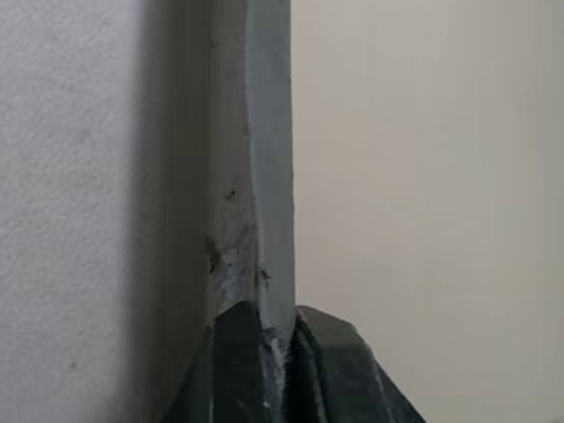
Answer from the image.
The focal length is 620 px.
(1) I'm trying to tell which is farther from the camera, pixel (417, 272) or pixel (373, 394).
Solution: pixel (417, 272)
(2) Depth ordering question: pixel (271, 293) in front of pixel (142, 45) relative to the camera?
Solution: yep
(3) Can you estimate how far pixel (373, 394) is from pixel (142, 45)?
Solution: 8.0 cm
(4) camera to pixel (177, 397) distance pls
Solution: 6.8 cm
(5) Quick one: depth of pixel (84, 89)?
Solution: 10.9 cm
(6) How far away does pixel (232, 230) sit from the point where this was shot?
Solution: 9.5 cm
